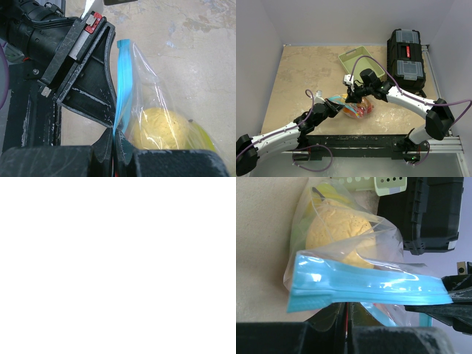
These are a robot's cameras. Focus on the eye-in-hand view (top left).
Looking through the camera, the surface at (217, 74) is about 31.2 cm away.
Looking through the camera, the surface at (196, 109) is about 29.7 cm away.
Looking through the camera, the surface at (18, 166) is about 3.1 cm away.
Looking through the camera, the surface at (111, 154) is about 8.1 cm away.
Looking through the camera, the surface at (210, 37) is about 34.0 cm away.
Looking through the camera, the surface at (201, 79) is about 31.4 cm away.
